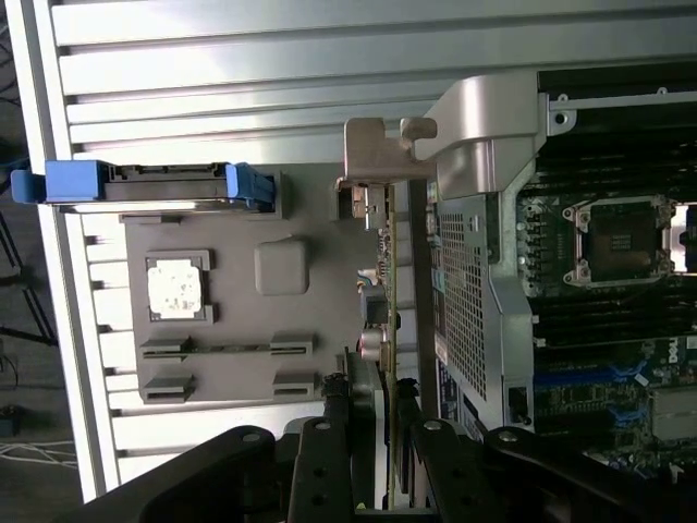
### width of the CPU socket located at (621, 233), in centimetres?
8.2 cm, roughly.

